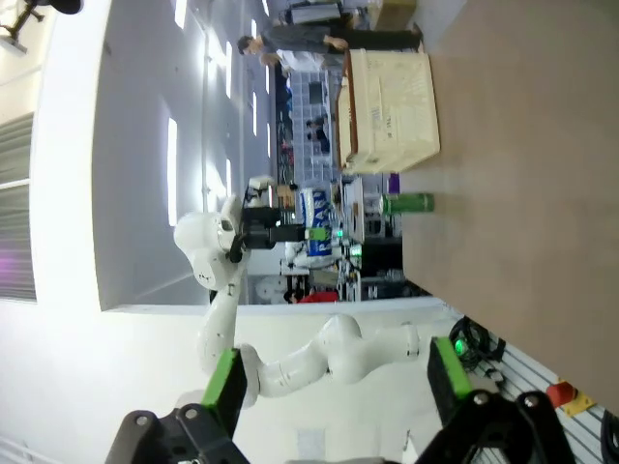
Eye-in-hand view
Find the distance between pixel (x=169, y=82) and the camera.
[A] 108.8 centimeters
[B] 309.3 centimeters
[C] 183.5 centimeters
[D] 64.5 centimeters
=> [B]
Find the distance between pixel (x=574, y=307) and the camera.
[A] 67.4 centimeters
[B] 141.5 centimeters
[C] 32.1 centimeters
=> [C]
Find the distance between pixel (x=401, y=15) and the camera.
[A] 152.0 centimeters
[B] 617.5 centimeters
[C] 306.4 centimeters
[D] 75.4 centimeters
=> [C]
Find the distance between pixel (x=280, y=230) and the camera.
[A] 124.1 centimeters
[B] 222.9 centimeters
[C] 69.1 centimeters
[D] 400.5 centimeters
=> [C]
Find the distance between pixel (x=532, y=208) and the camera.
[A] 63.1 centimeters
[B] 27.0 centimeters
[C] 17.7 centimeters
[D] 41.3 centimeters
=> [D]
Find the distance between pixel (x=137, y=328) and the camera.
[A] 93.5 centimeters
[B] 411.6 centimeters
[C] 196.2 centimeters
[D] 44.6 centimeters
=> [C]
